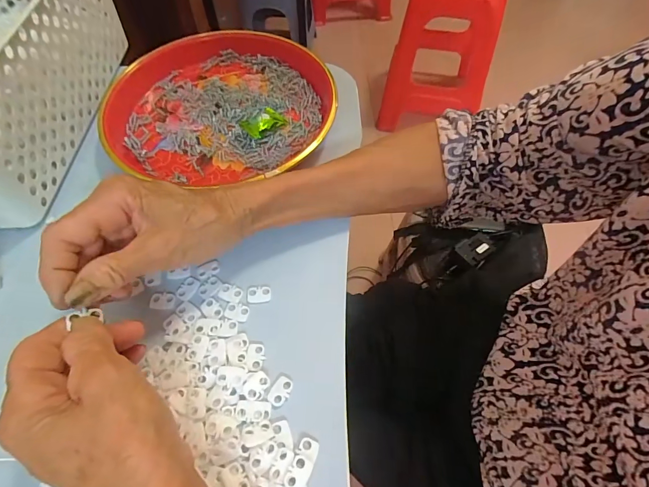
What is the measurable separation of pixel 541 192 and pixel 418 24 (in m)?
1.091

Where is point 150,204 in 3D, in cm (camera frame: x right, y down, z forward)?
(-10.7, -2.4, 22.4)

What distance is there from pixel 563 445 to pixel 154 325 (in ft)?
1.038

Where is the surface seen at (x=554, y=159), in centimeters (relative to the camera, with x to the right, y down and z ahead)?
(17.1, -6.2, 27.0)

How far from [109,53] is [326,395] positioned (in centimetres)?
42.1

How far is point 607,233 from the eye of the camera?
0.853ft

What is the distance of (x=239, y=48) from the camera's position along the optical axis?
0.416 meters

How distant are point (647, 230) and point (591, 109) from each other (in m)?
0.090

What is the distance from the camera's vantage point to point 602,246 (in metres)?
0.268

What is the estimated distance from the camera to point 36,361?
0.187m

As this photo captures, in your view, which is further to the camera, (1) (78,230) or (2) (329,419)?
(2) (329,419)

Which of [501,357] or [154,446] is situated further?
[501,357]

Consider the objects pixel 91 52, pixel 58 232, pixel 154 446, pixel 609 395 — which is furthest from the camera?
pixel 91 52

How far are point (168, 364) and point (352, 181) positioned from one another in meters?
0.186

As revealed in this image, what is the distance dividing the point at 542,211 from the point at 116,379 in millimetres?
316

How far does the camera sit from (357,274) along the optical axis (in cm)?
110.2

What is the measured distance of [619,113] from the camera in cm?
21.7

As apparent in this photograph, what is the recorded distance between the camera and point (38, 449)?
0.155 metres

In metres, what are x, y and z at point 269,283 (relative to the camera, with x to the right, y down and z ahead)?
(-0.043, 0.031, 0.282)

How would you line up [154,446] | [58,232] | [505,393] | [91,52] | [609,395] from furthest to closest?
1. [91,52]
2. [505,393]
3. [609,395]
4. [58,232]
5. [154,446]

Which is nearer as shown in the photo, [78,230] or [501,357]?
[78,230]

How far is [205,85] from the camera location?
39.8 cm

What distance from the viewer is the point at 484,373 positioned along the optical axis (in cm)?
33.1
